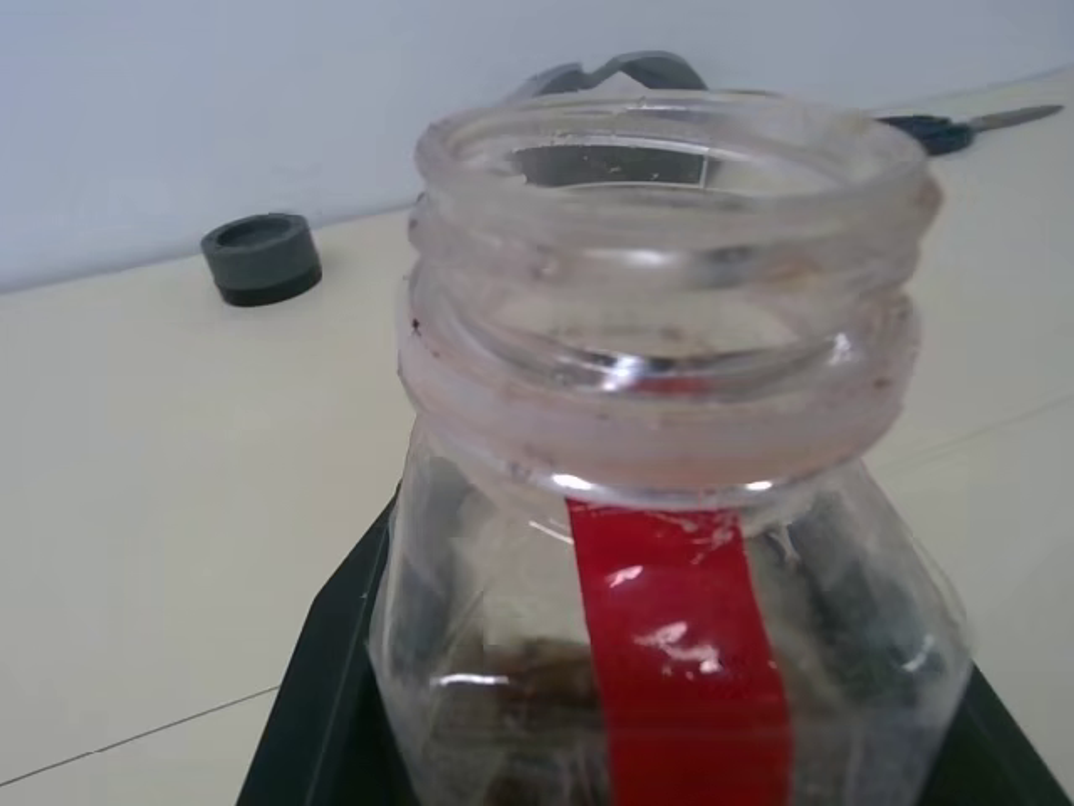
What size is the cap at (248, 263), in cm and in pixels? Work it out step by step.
Physical span ≈ 6.3 cm
Opposite edges: (214, 274), (312, 244)
Apparent span = √((312 − 214)² + (274 − 244)²) = 102 px
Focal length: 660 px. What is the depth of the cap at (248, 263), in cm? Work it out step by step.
Depth = focal length × physical span ÷ apparent span = 660 × 6.3 ÷ 102 = 40.8 cm
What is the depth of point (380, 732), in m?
0.067
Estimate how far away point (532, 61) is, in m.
0.496
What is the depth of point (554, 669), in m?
0.066
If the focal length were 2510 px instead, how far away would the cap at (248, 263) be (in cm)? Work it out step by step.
Depth = focal length × physical span ÷ apparent span = 2510 × 6.3 ÷ 102 = 155.0 cm
